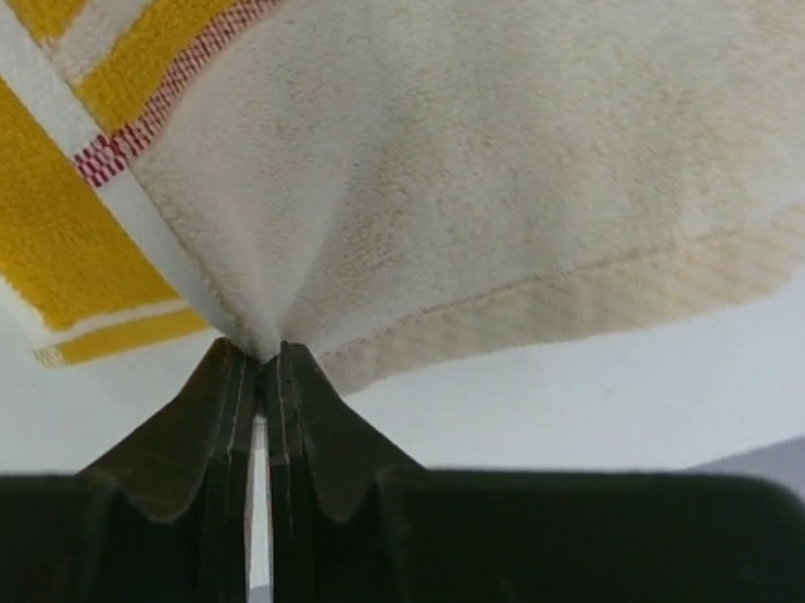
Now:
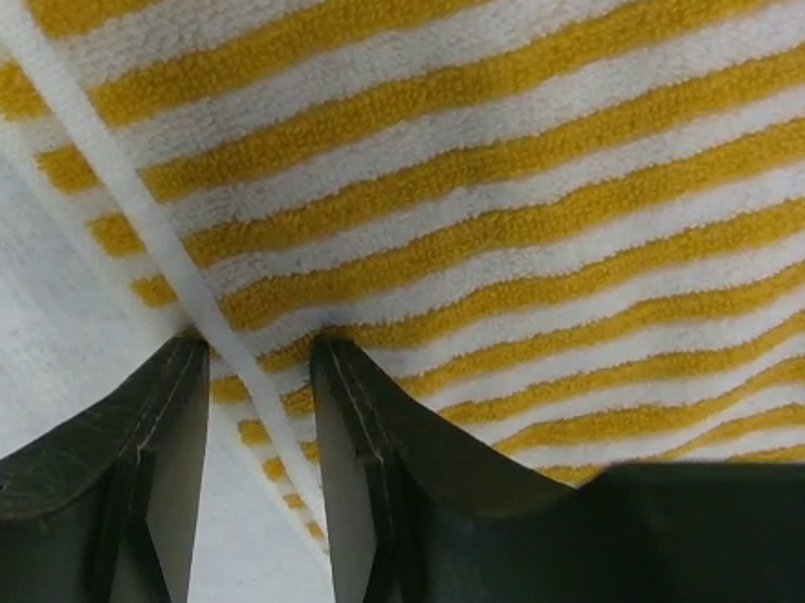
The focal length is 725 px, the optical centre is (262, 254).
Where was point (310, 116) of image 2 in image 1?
out of view
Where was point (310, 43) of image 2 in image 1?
out of view
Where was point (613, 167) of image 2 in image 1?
out of view
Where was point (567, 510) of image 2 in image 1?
on the gripper
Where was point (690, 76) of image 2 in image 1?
out of view
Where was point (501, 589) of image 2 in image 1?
on the gripper
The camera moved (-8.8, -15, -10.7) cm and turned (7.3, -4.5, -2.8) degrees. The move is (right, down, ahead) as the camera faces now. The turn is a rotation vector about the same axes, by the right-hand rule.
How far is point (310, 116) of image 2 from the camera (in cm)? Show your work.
In image 1: out of view, so can't triangulate
Depth ~ 11.8 cm
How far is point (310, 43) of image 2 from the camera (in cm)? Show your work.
In image 1: out of view, so can't triangulate
Depth ~ 11.1 cm
